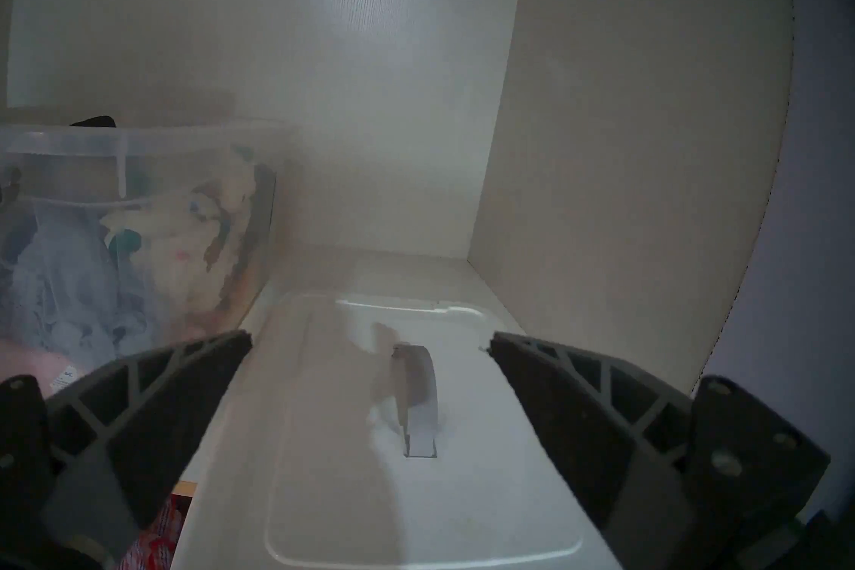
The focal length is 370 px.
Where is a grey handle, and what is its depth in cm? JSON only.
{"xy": [417, 361], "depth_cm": 31.6}
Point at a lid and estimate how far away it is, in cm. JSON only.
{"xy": [312, 508], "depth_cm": 21.7}
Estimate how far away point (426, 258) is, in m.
0.735
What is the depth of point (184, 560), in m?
0.166
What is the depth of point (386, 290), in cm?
55.9
